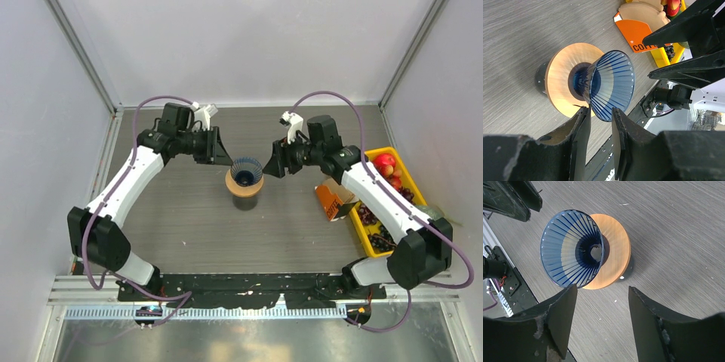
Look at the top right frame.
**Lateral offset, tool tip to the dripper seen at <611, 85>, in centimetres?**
right by 1.6

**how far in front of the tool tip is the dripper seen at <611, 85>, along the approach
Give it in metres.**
0.078

